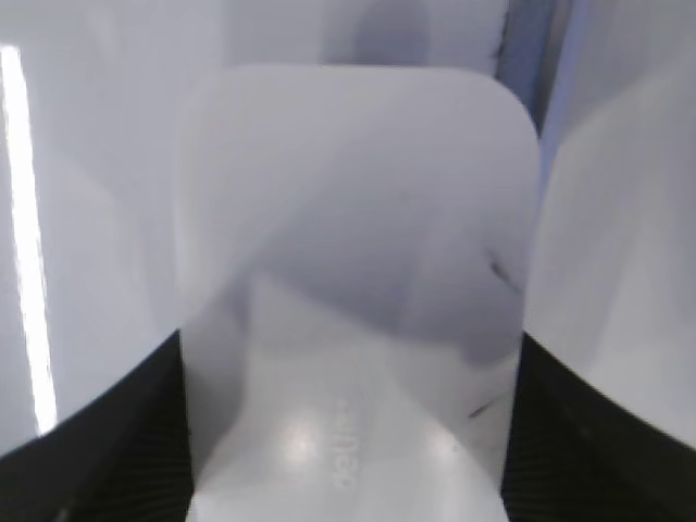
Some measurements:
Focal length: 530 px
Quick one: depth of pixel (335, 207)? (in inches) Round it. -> Roughly 4 in.
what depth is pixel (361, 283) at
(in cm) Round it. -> Close to 9 cm.
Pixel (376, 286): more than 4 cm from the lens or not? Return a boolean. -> true
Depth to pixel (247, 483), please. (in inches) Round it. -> Depth: 4 in.
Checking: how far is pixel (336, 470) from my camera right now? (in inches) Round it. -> About 4 in.
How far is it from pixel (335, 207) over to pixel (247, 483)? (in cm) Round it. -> I'd say 6 cm.
